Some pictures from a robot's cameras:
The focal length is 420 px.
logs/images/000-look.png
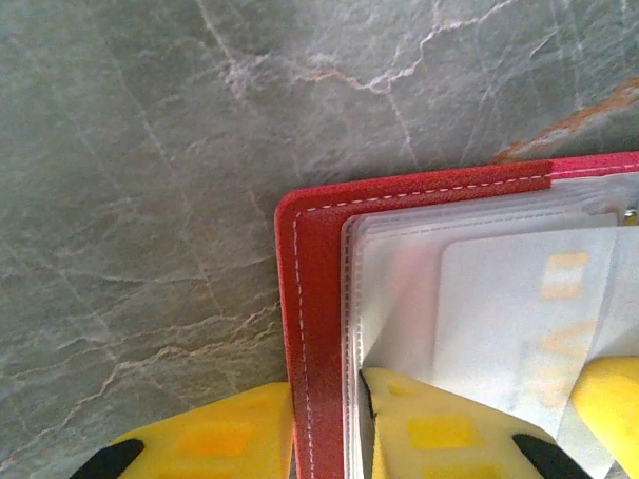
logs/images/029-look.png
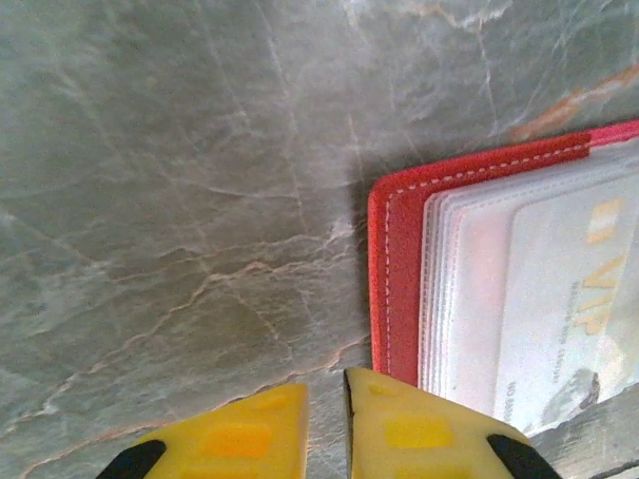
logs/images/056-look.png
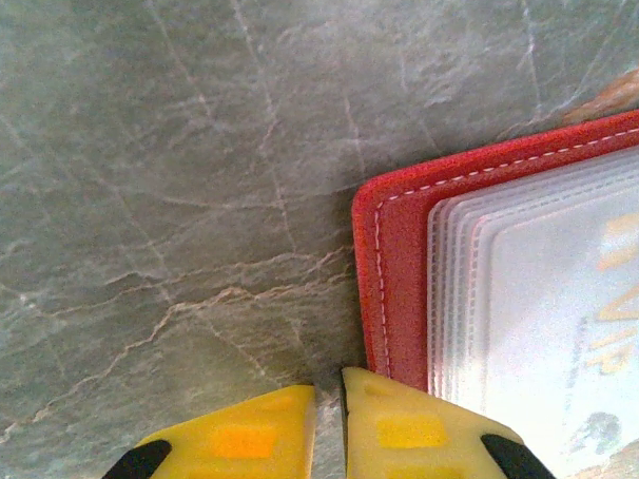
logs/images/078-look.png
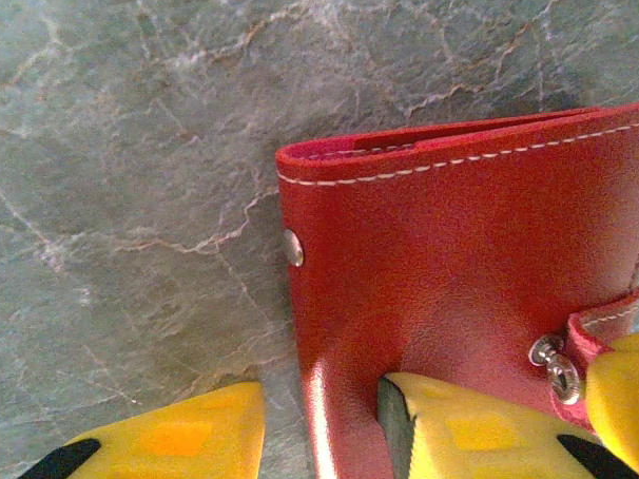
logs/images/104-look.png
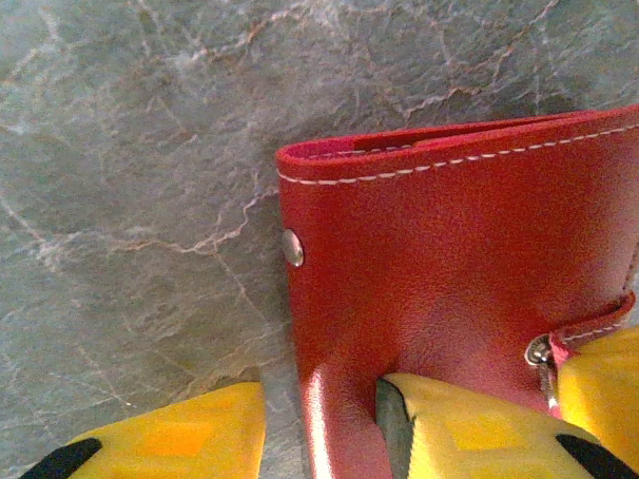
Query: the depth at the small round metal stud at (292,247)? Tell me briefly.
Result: I'd say 7.0 cm.
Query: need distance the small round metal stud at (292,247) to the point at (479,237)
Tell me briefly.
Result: Roughly 3.3 cm.
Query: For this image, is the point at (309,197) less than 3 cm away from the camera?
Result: nope
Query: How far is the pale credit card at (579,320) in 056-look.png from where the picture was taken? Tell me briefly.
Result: Close to 8.6 cm.
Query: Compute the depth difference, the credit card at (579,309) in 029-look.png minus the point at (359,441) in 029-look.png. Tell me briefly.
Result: The credit card at (579,309) in 029-look.png is 5.5 cm farther back.
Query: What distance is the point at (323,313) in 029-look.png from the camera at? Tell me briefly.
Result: Its depth is about 10.5 cm.
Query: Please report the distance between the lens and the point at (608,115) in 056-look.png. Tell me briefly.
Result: It's roughly 7.7 cm from the lens.
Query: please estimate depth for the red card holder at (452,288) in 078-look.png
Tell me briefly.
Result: I'd say 7.9 cm.
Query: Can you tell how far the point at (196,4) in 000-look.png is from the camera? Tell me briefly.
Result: I'd estimate 6.3 cm.
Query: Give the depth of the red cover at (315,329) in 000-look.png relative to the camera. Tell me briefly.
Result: 8.8 cm from the camera.
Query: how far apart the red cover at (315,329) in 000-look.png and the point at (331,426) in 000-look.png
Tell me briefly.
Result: I get 2.9 cm.
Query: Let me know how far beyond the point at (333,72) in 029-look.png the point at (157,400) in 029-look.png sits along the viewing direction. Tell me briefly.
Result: Close to 2.4 cm.
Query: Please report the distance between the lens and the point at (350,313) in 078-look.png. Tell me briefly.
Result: 7.6 cm, roughly.
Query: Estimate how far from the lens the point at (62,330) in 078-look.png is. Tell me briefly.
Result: Close to 7.7 cm.
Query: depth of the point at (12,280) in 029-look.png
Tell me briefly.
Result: Roughly 7.9 cm.
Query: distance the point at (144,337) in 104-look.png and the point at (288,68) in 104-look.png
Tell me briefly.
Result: ~5.7 cm
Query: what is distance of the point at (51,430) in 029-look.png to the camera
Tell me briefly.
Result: Maybe 9.8 cm.
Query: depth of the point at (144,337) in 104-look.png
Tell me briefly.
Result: Close to 8.2 cm.
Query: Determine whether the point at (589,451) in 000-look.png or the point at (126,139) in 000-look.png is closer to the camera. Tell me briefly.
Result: I'd say the point at (126,139) in 000-look.png.
